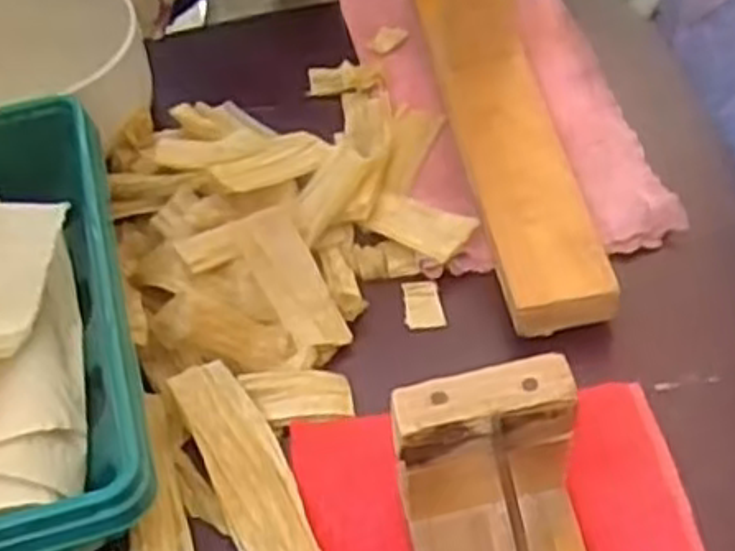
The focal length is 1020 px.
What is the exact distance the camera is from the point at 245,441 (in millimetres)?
409

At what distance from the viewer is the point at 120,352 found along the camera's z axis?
1.276 ft

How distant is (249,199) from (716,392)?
23.0cm

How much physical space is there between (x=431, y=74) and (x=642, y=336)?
191 mm

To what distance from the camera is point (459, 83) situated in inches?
20.42

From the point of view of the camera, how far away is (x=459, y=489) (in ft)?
1.15

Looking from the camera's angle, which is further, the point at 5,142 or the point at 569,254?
the point at 5,142

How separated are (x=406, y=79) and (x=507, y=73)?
0.199 feet

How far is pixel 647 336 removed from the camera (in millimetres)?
443

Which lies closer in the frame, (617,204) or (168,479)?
(168,479)

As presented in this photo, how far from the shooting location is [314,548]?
37.5 cm

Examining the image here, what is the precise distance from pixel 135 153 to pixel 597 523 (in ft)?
0.96

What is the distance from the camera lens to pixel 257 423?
0.41 metres

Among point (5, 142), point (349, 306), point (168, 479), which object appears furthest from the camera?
point (5, 142)

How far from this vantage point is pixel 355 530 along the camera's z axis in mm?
385

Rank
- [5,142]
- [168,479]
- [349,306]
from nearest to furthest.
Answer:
[168,479] < [349,306] < [5,142]

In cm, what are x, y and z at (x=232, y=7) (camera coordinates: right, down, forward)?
(-9.4, -18.9, 76.3)

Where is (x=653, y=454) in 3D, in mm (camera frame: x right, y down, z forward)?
(113, 70, 392)

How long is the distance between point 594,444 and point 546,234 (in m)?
0.10

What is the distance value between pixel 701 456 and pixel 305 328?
17.4cm

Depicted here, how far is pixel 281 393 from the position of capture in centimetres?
42.4

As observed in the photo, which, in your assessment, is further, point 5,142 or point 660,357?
point 5,142

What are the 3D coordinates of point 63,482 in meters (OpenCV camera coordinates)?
(-0.115, 0.079, 0.392)
